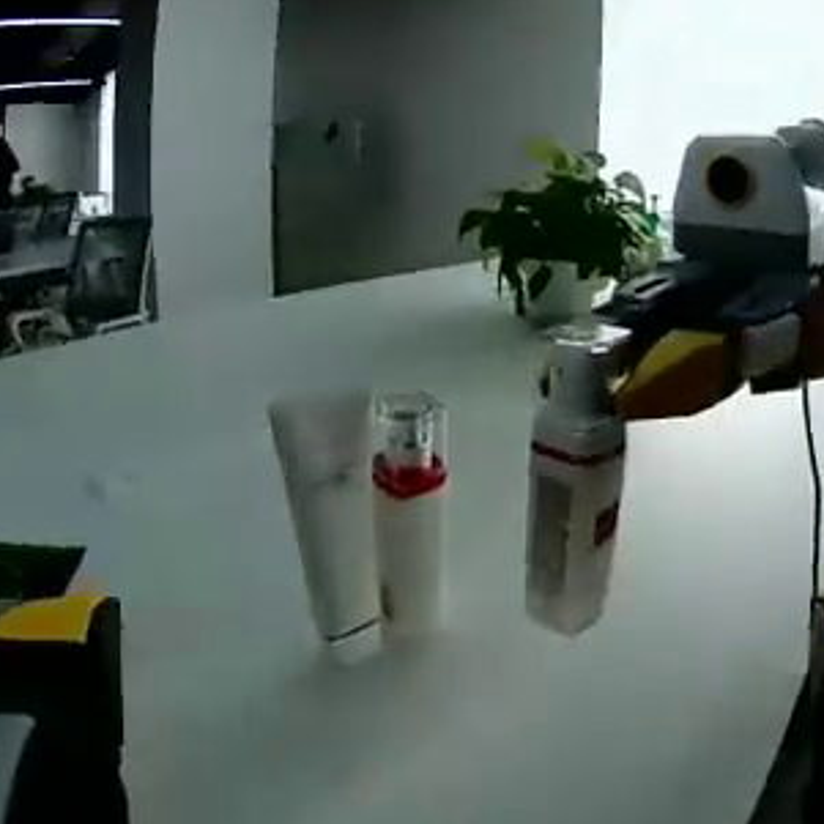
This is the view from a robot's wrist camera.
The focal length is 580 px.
Relative to the small white bottle @ (578, 428), does the potted plant belong to the foreground or the background of the shot?
Answer:
The background
Sliding the small white bottle @ (578, 428) straight sideways out of the frame, which way is the shorter trip, left or right?
Answer:
Right
If the potted plant and the small white bottle @ (578, 428) were lined up directly in front of the lens without changing how far each is from it, which would be at least partly hidden, the small white bottle @ (578, 428) or the potted plant?
Answer:
The potted plant
